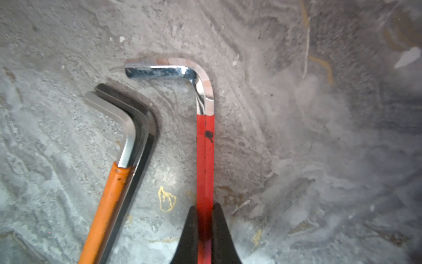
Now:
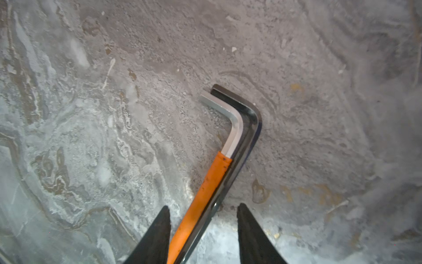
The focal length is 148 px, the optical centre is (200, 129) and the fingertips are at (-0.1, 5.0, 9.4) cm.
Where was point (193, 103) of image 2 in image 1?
[85, 107]
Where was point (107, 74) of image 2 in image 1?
out of view
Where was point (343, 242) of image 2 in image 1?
[248, 240]
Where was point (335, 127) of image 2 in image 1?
[233, 126]
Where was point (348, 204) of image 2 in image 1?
[250, 203]
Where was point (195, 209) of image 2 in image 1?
[99, 226]
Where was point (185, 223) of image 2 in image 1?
[90, 241]
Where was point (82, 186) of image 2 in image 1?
out of view
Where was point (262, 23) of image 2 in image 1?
[148, 6]
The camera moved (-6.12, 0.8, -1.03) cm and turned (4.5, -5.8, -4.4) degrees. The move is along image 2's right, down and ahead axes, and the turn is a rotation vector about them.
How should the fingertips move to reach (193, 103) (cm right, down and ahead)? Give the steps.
Match in image 1: (85, 107)
Lens distortion: small
Without the rotation = (85, 107) rotated by (-4.5, 5.8, 4.4) degrees = (110, 112)
Shift in x = 110 - 193 = -83 px
Pixels from centre = 110 - 200 = -90 px
Depth = (focal length * move right - pixels from centre * move ahead) / shift = (148 * (-6.12) - (-90) * (-1.03)) / (-83) = (-905.76 - 92.7) / (-83) = -998.46 / (-83) = 12.0 cm
Right of the camera = (x - centre x) * depth / focal length = (193 - 200) * 12.0 / 148 = -0.6 cm
Down from the camera = (y - centre y) * depth / focal length = (103 - 129) * 12.0 / 148 = -2.1 cm
From the fingertips = (right, down, depth) - fingertips = (-0.6, -2.1, 12.0) - (-0.1, 5.0, 9.4) = (-0.5, -7.1, 2.6) cm
Between the fingers? no
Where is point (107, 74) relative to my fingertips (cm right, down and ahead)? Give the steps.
Match in image 1: out of view, so can't triangulate
Depth by eye ≈ 13.8 cm
Right of the camera ≈ -8.7 cm
Down from the camera ≈ -4.9 cm
From the fingertips = (right, down, depth) - fingertips = (-8.7, -4.9, 13.8) - (-0.1, 5.0, 9.4) = (-8.6, -9.9, 4.4) cm
Between the fingers? no
